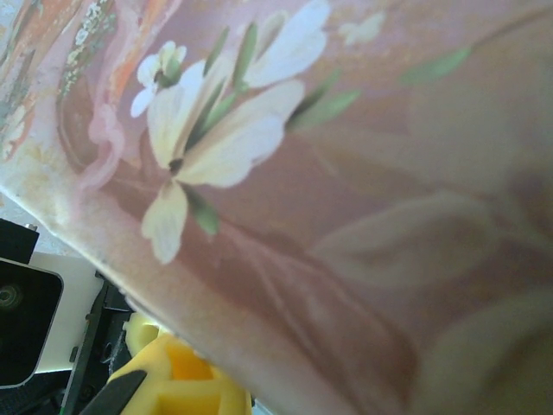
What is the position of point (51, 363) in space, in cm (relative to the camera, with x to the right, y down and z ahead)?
(-9.4, 6.5, 13.8)

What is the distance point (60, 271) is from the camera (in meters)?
0.138

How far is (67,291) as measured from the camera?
140 mm

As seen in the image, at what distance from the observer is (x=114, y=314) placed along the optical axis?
148mm

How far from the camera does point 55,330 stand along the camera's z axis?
0.450 ft

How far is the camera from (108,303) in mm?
147

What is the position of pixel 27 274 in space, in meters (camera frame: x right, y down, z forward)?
(-0.094, 0.026, 0.125)

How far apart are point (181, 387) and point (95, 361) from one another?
0.358 ft

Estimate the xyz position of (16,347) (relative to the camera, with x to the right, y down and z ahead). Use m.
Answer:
(-0.098, 0.053, 0.124)

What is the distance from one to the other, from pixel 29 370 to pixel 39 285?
33 mm

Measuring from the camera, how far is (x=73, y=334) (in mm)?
143

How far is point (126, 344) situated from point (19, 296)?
4.4cm

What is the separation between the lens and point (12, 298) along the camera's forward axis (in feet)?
0.401

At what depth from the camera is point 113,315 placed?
0.148m

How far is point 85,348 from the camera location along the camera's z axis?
0.463 ft
